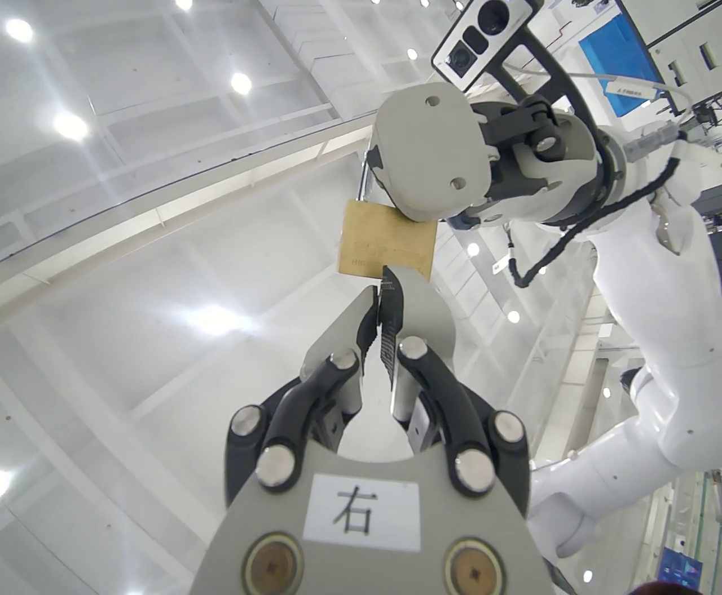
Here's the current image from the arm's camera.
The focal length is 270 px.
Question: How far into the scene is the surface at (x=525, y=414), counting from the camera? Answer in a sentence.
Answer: The range from the camera to the surface at (x=525, y=414) is 16.6 feet.

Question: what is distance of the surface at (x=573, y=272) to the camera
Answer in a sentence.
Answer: From the lens, the surface at (x=573, y=272) is about 20.3 feet away.

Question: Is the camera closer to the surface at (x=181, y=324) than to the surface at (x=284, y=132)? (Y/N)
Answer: Y

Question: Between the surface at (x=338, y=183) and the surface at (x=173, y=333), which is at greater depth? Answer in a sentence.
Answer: Between the surface at (x=173, y=333) and the surface at (x=338, y=183), the one that lies farther from the camera is the surface at (x=338, y=183).

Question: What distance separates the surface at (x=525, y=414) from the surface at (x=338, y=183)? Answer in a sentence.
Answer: The direct distance between the surface at (x=525, y=414) and the surface at (x=338, y=183) works out to 18.0 feet.

